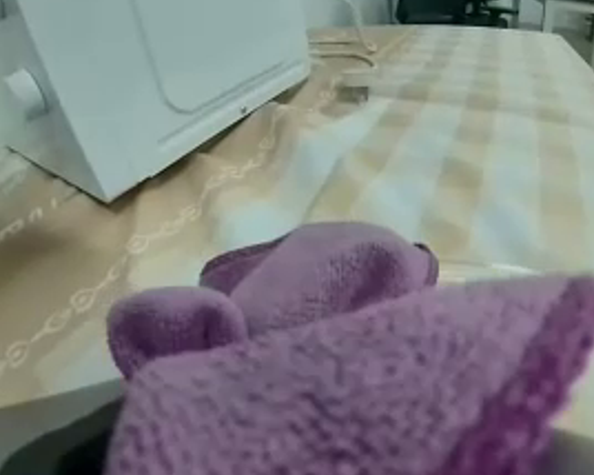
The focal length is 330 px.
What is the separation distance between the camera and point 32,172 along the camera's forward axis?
324 millimetres

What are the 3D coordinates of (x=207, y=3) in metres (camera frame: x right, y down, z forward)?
(-0.069, -0.195, 0.233)

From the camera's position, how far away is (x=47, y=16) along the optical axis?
0.461 ft

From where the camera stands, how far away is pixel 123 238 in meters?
0.220

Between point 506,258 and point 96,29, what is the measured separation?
0.927 ft

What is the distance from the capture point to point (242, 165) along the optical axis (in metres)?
0.277

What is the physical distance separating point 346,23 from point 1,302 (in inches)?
102.43

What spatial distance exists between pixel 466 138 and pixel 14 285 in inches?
14.89

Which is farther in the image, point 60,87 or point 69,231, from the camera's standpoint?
point 69,231

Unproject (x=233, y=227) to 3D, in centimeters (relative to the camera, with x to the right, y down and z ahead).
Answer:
(-4.0, -0.6, 21.0)

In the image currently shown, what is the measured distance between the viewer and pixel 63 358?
0.493 ft

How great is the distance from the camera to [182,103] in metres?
0.250

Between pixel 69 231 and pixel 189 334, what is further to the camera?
pixel 69 231

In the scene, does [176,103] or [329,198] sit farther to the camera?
[176,103]

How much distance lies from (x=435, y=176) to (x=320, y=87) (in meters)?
0.214

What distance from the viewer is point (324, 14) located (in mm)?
1876

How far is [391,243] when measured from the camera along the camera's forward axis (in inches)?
4.10

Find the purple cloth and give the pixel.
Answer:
[335, 471]
